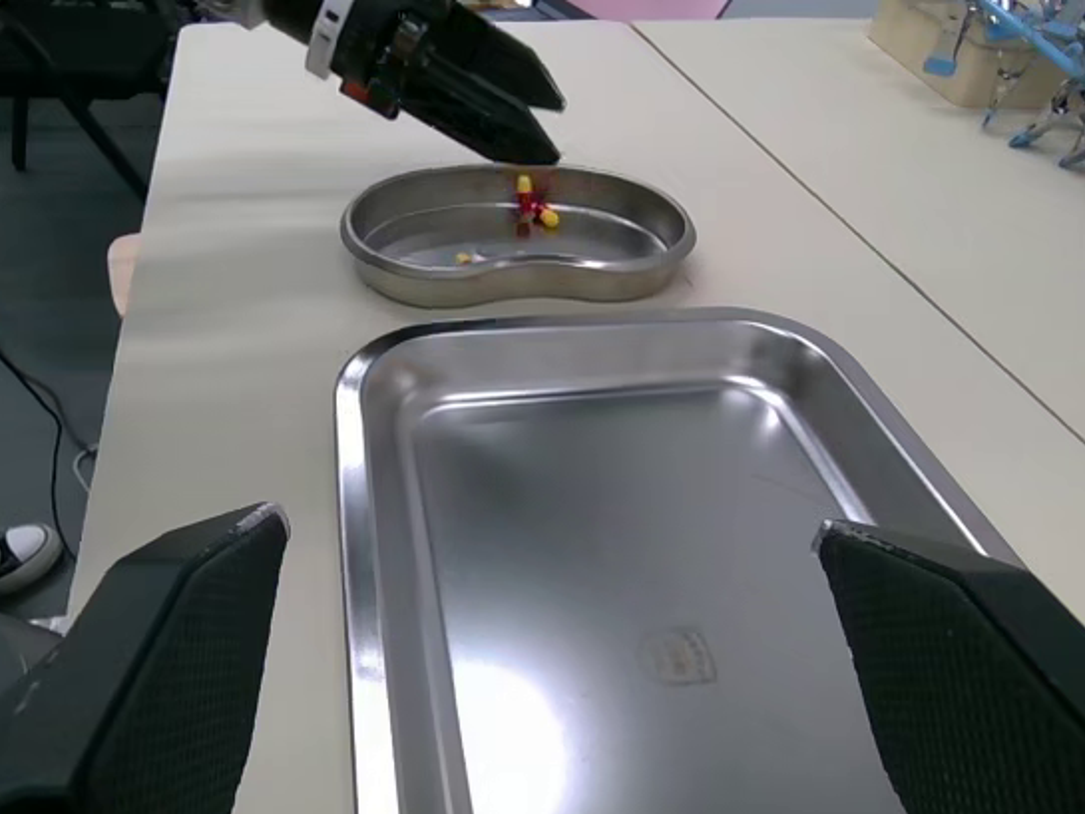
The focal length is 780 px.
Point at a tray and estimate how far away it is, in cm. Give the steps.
Pixel: (622, 239)
Endpoints: (343, 240), (693, 227)
Span in pixels = sqrt((693 - 343)**2 + (240 - 227)**2) = 350 px
Actual span ~ 17.3 cm
Distance = focal length * actual span / span in pixels = 780 * 17.3 / 350 = 38.6 cm
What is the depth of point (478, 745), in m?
0.217
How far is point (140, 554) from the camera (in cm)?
7.6
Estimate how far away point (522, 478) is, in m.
0.289
